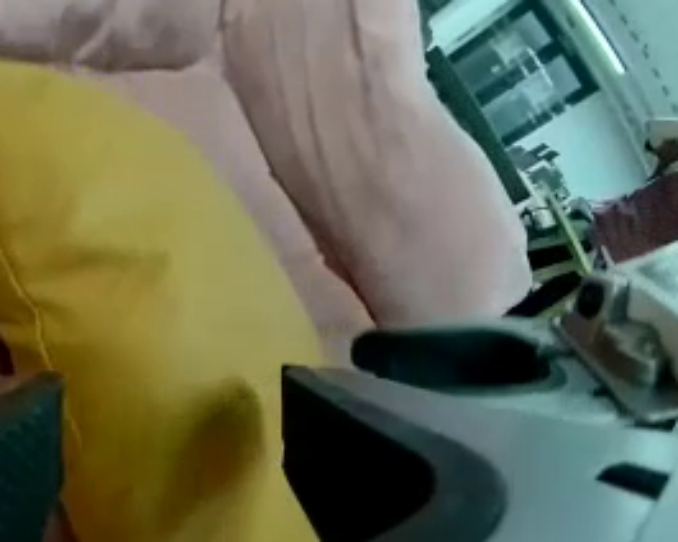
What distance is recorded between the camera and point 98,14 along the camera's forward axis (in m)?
0.220

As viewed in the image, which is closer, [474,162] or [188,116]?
[188,116]

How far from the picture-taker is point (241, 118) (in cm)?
34.9

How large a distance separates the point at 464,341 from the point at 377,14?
0.292 meters

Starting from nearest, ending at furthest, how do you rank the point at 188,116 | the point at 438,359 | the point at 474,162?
the point at 438,359, the point at 188,116, the point at 474,162

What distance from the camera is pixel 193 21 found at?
0.968 ft

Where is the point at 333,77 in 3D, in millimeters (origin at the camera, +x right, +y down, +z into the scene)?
(4, -169, 326)

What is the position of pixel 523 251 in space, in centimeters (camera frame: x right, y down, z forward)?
(17.6, -1.3, 38.8)

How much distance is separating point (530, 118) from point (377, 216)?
6.455 m

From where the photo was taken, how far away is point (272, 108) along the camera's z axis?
340 mm

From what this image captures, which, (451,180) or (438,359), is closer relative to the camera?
(438,359)

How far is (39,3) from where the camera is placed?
0.171m

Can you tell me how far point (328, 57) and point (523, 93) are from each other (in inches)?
250.44

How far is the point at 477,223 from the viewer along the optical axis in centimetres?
35.2

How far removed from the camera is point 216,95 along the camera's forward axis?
0.334 metres

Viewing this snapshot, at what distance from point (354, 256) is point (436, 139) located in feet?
0.407

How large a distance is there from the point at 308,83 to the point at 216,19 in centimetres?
12.0

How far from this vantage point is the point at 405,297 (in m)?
0.363

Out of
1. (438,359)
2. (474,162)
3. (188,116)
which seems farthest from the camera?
(474,162)

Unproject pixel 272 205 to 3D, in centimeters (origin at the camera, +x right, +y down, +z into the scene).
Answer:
(-5.9, -5.9, 35.1)

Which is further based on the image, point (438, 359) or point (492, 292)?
point (492, 292)

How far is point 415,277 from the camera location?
356 mm

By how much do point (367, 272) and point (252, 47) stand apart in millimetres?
240
